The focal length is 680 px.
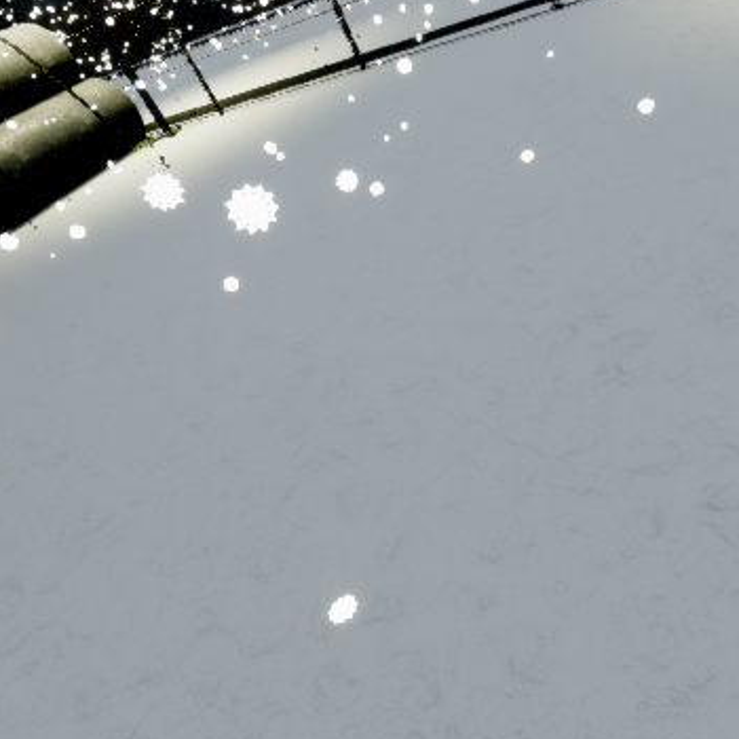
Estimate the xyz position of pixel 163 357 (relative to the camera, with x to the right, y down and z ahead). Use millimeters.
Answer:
(-2104, -150, 7707)

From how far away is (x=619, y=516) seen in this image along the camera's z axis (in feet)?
11.2

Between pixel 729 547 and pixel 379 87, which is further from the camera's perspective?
pixel 379 87

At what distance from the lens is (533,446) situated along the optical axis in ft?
13.4

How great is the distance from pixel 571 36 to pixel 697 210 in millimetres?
7391

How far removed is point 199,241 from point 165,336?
2864 mm

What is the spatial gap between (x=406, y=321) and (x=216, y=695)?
3.24m

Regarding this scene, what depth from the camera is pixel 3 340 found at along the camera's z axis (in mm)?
10673

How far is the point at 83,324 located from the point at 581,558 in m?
8.14

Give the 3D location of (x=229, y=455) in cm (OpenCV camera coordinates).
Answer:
(-104, 65, 560)

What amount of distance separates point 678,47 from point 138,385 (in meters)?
8.01

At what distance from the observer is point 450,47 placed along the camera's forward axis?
14.4m

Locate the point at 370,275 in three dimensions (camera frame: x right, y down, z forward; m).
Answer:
(0.06, -0.99, 7.08)

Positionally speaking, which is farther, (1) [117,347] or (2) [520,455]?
(1) [117,347]

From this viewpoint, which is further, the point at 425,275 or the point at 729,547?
the point at 425,275

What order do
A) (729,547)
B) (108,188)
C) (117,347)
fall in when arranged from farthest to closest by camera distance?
(108,188)
(117,347)
(729,547)

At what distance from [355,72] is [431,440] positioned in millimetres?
14063

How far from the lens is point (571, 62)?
32.7 ft

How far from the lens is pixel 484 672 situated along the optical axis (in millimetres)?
3144

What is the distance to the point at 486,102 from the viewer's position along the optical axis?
10138mm

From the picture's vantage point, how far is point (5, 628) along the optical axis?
17.1ft

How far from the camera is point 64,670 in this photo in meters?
4.56

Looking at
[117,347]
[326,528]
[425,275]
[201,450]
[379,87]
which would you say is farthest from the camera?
[379,87]
